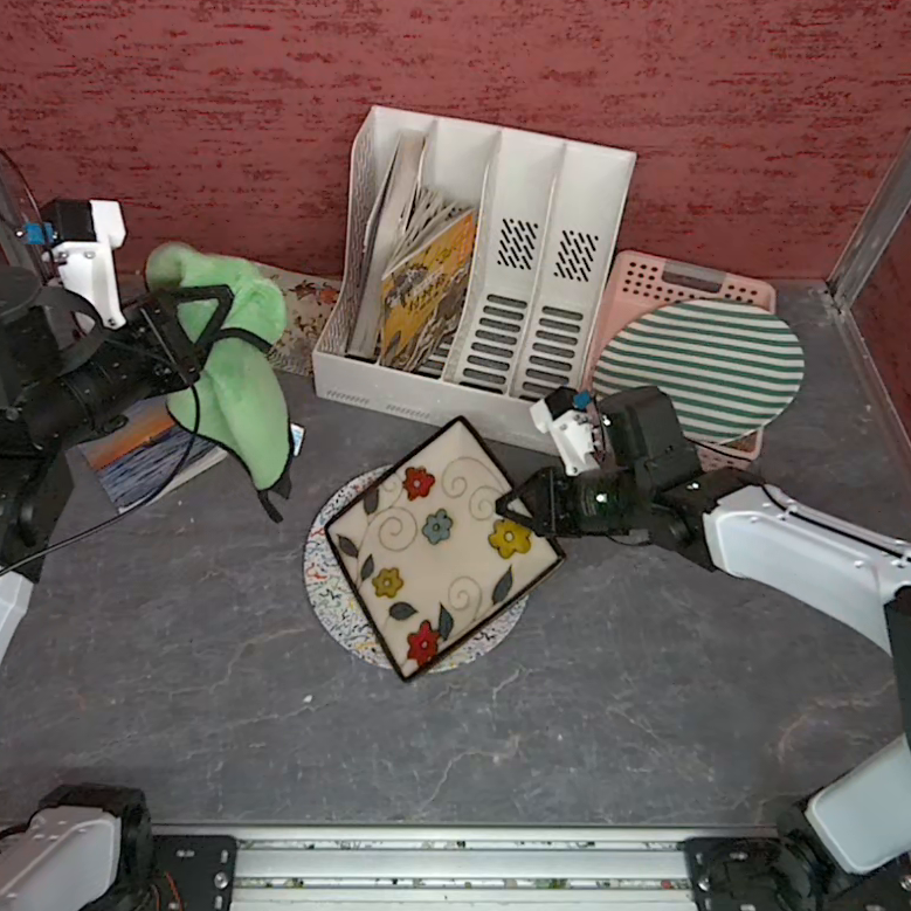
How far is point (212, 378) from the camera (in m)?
0.645
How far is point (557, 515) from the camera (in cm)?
79.3
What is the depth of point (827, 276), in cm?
126.9
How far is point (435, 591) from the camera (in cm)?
89.4
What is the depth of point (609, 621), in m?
0.915
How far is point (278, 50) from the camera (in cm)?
98.5
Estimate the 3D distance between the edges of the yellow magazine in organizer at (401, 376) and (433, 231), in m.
0.213
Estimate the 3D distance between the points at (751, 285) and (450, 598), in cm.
59.6
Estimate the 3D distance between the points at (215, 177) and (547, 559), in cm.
65.8
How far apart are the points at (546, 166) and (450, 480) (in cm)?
39.7
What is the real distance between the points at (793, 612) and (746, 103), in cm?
60.4
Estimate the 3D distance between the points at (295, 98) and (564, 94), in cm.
32.9
